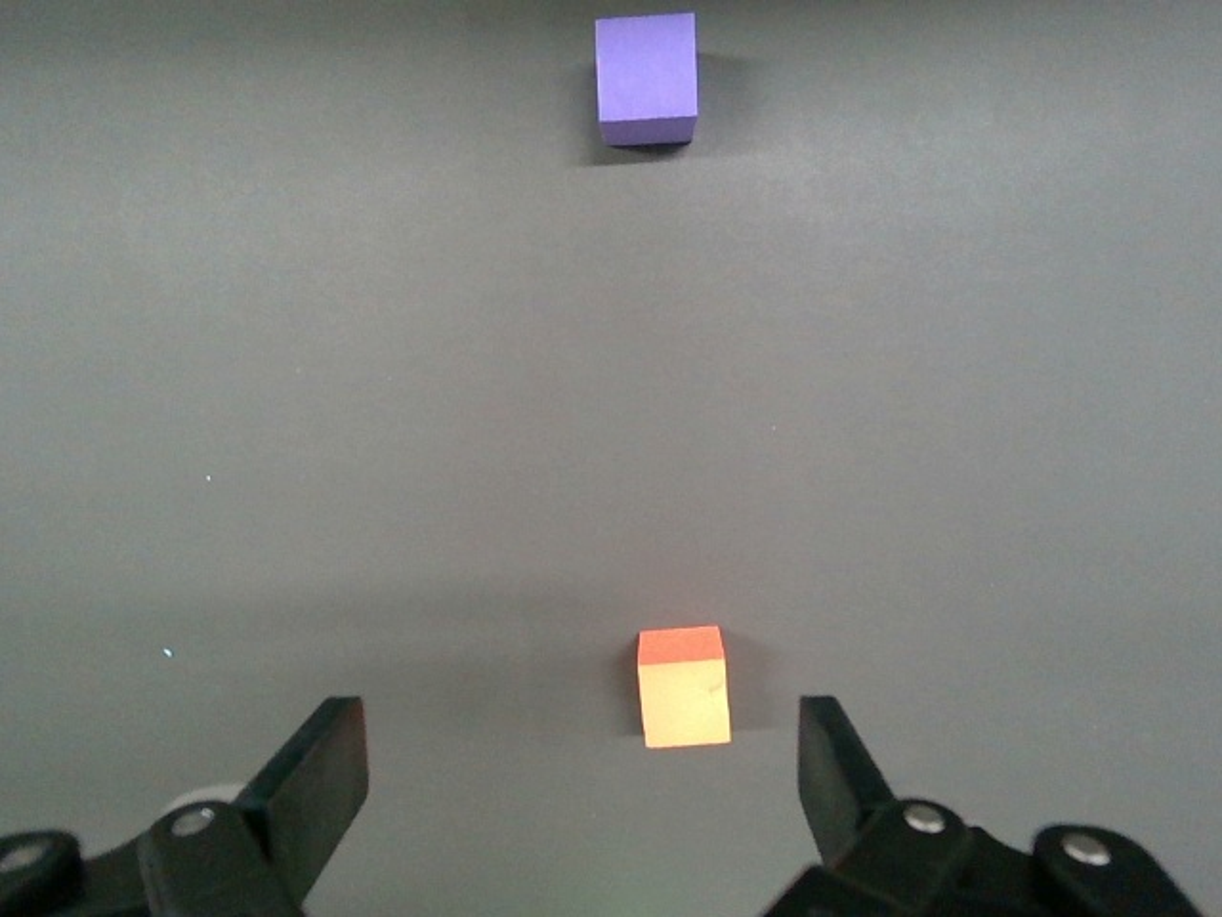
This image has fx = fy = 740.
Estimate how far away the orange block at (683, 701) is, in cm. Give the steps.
Real span ≈ 8.2 cm
Endpoints: (678, 629), (687, 746)
Span in the image = sqrt((687 - 678)^2 + (746 - 629)^2) = 117 px
Distance from the camera = focal length * real span / span in the image = 740 * 8.2 / 117 = 51.9 cm
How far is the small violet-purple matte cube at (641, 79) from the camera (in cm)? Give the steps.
Real span ≈ 6.0 cm
Endpoints: (599, 82), (696, 77)
Span in the image = sqrt((696 - 599)^2 + (82 - 77)^2) = 97 px
Distance from the camera = focal length * real span / span in the image = 740 * 6.0 / 97 = 45.8 cm
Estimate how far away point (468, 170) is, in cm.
52.2
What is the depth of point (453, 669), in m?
0.586
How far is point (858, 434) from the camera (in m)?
0.539
